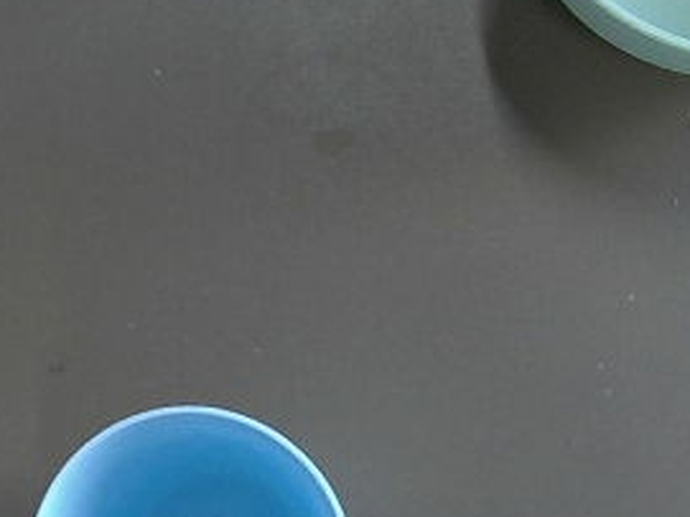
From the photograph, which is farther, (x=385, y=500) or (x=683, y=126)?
(x=683, y=126)

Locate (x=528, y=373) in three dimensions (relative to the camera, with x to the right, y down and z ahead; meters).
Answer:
(0.055, 0.035, 0.366)

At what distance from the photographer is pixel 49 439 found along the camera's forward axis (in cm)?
35.9

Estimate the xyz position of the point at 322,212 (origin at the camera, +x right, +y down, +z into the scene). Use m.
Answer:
(-0.008, -0.015, 0.376)

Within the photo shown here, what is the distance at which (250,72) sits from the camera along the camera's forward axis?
1.264 ft

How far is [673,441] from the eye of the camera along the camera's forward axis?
363 mm

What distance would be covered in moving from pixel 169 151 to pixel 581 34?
0.448ft

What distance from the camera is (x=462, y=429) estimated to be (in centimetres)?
36.2

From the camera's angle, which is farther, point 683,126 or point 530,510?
point 683,126

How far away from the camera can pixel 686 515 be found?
0.358m

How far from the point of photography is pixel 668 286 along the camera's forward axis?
37.3cm

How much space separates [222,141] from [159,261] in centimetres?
4.4

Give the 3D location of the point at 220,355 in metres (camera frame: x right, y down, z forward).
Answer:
(-0.039, 0.030, 0.366)

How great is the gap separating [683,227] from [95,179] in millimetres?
184

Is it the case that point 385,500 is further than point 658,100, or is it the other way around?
point 658,100

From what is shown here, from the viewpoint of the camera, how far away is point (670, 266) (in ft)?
1.227

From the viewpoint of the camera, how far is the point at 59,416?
14.20 inches

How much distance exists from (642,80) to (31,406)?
21.8 centimetres

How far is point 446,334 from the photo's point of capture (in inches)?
14.50

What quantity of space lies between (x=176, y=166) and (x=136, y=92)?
29 mm
